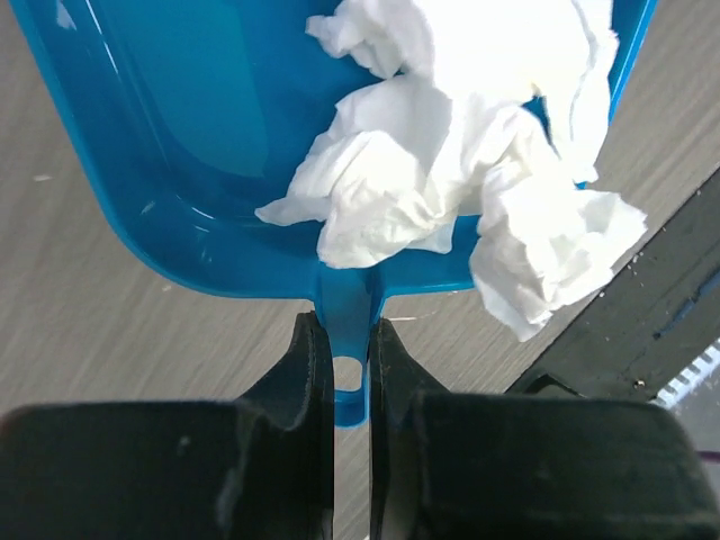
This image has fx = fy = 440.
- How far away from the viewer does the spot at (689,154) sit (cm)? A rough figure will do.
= 24
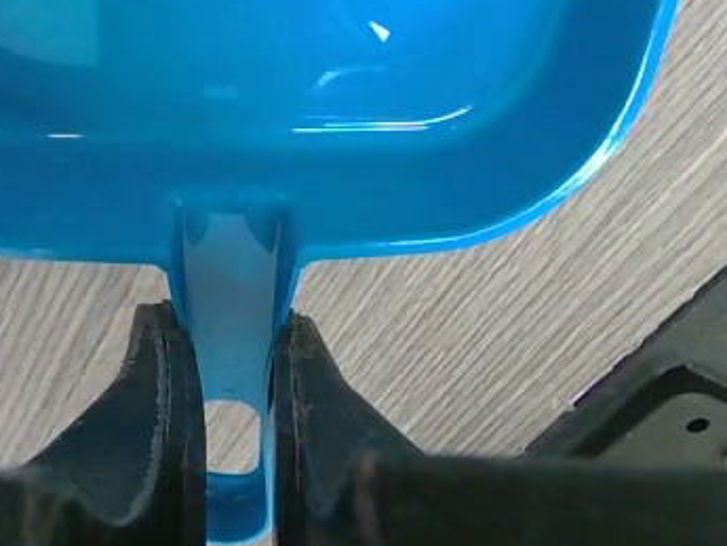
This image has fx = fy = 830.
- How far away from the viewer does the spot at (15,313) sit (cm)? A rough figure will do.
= 21
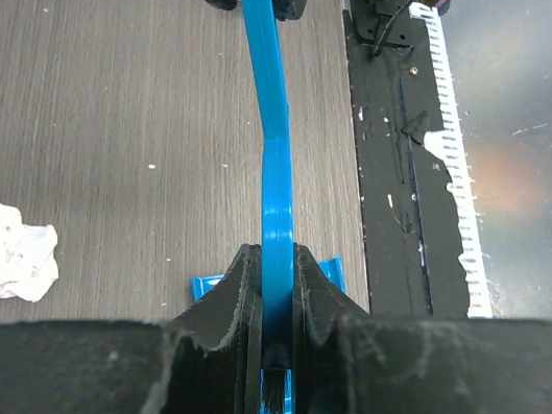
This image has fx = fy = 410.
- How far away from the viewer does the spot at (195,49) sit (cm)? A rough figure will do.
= 39
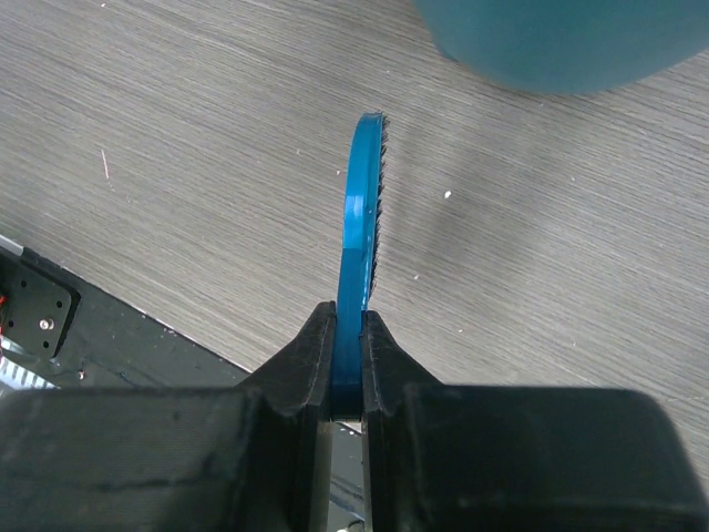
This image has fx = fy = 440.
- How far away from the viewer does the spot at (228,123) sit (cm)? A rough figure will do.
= 33
